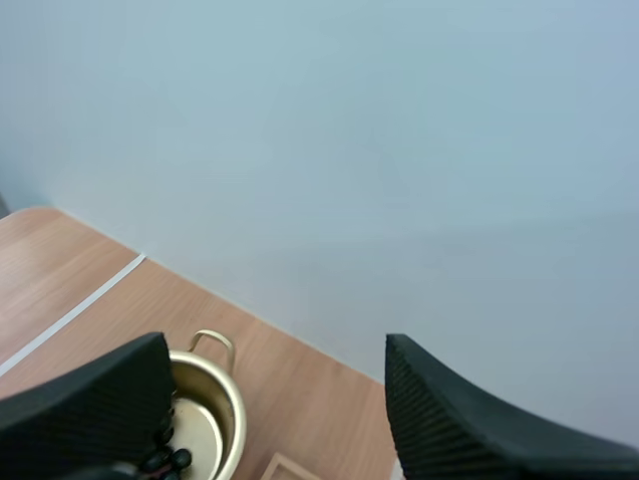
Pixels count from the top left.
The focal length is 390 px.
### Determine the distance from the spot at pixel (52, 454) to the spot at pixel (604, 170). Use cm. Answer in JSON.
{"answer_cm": 31.5}

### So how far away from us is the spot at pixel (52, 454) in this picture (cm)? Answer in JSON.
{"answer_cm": 6.9}

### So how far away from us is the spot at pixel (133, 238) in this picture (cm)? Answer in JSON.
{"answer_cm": 58.7}

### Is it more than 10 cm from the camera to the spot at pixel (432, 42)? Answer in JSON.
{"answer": true}

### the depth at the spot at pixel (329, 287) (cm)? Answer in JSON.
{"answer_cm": 44.9}

